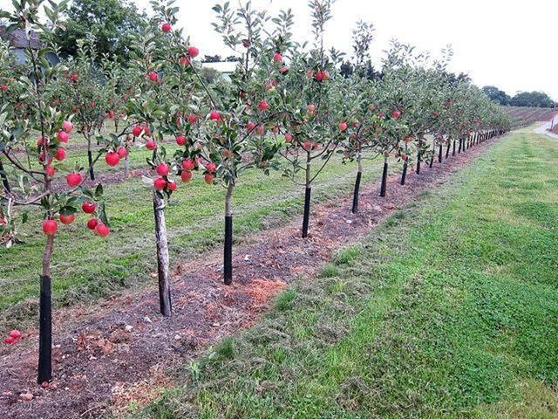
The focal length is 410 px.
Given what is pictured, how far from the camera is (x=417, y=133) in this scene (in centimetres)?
1285

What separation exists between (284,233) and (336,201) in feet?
11.8

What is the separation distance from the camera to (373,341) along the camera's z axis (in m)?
4.76

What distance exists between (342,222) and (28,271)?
21.4ft

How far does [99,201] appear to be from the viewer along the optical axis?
3.45 metres

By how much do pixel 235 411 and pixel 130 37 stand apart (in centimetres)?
429

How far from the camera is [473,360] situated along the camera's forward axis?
177 inches

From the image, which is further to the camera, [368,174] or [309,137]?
[368,174]

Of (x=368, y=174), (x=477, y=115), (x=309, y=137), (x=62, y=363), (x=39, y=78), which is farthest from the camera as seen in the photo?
(x=477, y=115)

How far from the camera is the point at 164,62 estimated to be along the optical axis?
5.34m

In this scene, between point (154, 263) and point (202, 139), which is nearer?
point (202, 139)

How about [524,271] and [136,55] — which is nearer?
[136,55]

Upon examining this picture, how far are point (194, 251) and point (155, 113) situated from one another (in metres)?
4.30

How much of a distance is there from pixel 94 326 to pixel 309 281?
3.13 meters

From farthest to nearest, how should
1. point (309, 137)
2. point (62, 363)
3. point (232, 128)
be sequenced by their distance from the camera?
point (309, 137) > point (232, 128) > point (62, 363)

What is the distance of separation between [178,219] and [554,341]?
7.46 m

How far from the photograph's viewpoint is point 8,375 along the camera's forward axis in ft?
13.5

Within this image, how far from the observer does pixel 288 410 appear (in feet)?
12.3

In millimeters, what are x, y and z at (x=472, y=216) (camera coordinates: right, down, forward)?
(4863, 165, 10375)

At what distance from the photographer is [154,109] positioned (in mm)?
3859

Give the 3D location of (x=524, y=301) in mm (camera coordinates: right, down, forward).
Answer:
(3493, 1309, 5863)

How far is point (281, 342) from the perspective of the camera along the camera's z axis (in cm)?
469

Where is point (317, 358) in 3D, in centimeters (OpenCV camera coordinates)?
(42, 160, 442)
